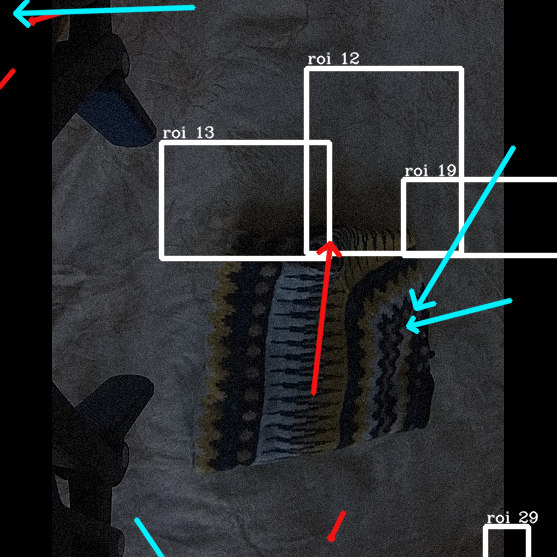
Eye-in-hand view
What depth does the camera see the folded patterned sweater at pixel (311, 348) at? 34.2 cm
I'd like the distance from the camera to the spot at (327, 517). 41.5 cm
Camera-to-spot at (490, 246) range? 56.8 cm
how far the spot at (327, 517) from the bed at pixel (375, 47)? 55.7 cm
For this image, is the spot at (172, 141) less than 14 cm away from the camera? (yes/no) No
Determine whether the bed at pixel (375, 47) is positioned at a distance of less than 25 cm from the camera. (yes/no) No
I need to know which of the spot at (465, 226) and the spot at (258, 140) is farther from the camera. The spot at (465, 226)
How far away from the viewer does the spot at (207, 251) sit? 33.3 cm
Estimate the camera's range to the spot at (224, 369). 31.0 cm
